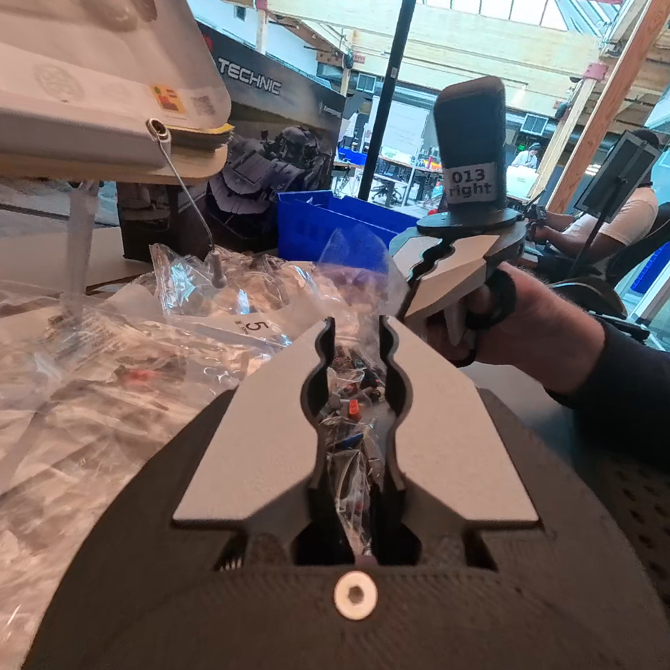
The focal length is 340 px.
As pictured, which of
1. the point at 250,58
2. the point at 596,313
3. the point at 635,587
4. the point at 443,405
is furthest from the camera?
the point at 596,313

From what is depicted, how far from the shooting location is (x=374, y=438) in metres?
0.242

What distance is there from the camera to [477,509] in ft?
0.198

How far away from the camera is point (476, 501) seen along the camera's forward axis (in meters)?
0.062

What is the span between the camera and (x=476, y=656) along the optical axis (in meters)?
0.040

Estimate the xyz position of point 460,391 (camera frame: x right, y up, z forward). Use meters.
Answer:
(0.035, -0.016, 0.090)

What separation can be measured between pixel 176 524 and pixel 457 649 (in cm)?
5.0

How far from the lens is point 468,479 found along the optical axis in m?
0.066

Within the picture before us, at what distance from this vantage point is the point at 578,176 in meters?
3.248

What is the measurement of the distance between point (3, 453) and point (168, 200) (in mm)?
328

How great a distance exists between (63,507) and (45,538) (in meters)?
0.016

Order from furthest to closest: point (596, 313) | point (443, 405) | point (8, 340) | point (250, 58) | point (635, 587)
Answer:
point (596, 313)
point (250, 58)
point (8, 340)
point (443, 405)
point (635, 587)

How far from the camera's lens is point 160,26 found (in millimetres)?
240

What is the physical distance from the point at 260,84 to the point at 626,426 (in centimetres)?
57.2

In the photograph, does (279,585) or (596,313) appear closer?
(279,585)

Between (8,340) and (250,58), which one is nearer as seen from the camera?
(8,340)

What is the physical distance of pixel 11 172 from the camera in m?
0.179

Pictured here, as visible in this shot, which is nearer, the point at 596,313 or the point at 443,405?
the point at 443,405

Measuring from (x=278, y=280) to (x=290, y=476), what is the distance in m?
0.362

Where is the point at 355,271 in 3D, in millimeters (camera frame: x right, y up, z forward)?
(16, 43, 240)

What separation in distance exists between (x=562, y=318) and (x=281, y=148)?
1.583 feet

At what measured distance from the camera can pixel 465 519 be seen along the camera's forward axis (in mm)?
59

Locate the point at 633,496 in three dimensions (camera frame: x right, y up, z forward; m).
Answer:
(0.236, -0.127, 0.245)
